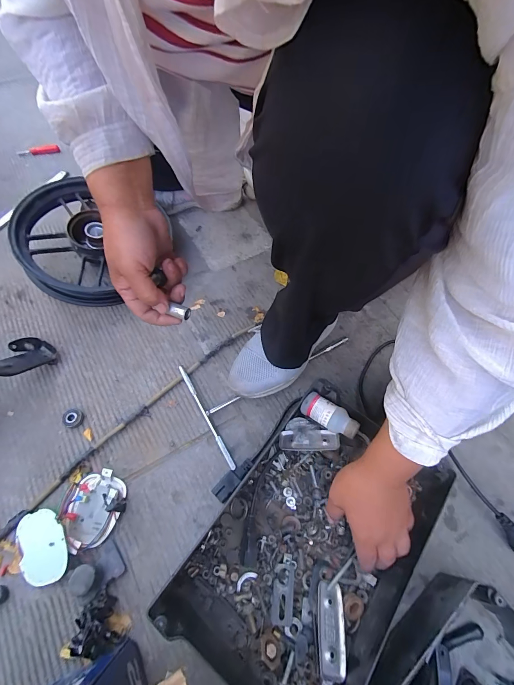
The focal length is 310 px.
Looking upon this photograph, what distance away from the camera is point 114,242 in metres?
0.30

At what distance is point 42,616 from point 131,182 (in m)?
0.52

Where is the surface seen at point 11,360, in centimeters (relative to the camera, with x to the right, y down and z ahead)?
(-37.4, 2.7, 47.6)

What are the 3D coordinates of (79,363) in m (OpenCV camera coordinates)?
(-0.302, 0.036, 0.531)

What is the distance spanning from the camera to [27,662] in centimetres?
35.7

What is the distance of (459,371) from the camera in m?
0.24

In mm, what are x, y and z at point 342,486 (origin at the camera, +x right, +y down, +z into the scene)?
(98, 165, 358)

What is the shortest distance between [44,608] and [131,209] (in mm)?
483

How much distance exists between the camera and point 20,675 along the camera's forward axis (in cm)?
35.1

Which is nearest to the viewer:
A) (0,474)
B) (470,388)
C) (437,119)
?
(437,119)

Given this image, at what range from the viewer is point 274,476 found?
1.474 feet

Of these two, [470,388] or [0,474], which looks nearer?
[470,388]

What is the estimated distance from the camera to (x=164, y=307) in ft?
1.13

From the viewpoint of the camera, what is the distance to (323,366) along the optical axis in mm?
547

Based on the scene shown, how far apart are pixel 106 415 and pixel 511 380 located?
1.652 ft

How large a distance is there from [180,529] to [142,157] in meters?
0.46

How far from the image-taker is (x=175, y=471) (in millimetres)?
454

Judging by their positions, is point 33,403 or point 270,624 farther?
point 33,403

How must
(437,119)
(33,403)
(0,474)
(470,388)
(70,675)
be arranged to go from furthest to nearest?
(33,403) > (0,474) > (70,675) > (470,388) > (437,119)

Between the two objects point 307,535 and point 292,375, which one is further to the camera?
point 292,375

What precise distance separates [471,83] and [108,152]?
29.4cm

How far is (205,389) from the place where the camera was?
0.52m

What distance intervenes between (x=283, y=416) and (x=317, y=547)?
0.18 m
